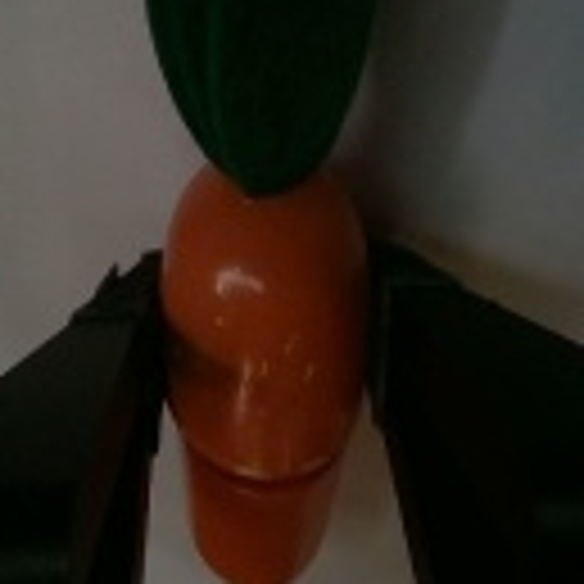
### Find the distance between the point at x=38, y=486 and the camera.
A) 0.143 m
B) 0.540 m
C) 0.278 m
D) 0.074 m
D) 0.074 m

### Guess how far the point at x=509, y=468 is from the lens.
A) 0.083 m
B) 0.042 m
A) 0.083 m

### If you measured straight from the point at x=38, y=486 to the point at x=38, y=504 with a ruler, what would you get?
0.002 m.

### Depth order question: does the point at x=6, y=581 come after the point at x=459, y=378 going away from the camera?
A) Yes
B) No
B) No

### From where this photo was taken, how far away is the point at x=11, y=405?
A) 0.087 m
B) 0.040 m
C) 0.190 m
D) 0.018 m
A) 0.087 m

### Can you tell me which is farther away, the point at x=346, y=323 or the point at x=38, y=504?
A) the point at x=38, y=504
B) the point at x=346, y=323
B) the point at x=346, y=323

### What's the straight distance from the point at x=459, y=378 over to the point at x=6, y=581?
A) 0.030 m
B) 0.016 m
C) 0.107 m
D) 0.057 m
D) 0.057 m

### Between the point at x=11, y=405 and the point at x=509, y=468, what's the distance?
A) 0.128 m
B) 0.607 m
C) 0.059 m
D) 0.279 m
C) 0.059 m

